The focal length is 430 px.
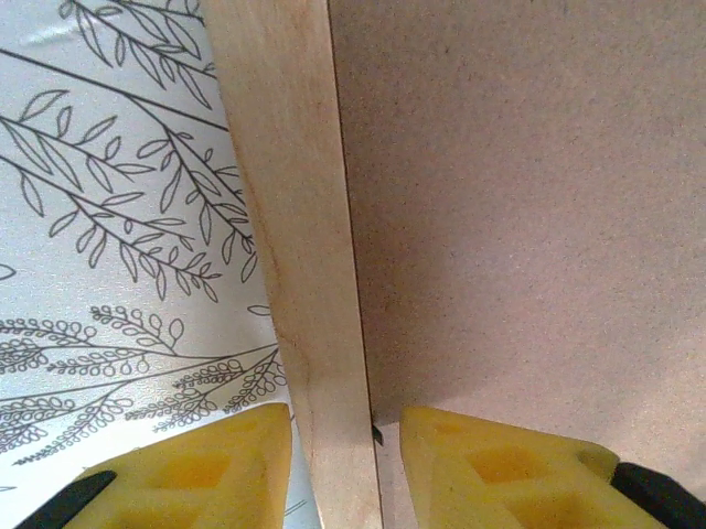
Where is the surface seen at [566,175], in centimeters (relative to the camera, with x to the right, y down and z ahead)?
(4.2, -1.8, 8.5)

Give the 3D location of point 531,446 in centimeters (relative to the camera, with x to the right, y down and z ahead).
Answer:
(2.9, 3.0, 7.1)

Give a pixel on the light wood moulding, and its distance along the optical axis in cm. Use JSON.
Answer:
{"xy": [292, 220], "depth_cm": 7.2}

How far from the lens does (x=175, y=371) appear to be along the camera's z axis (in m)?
0.091

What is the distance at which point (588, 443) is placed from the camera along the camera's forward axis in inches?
2.75

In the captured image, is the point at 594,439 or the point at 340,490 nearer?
the point at 340,490

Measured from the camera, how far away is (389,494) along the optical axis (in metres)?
0.121

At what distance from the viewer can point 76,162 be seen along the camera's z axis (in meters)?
0.068

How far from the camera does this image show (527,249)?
91mm

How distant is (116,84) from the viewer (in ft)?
0.212

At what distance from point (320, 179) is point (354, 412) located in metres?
0.053

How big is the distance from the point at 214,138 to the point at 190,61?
12mm

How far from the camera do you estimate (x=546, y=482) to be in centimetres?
6.1

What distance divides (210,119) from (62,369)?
0.059 meters

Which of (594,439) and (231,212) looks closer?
(231,212)

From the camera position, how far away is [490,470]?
0.063 meters

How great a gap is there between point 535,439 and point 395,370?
35mm
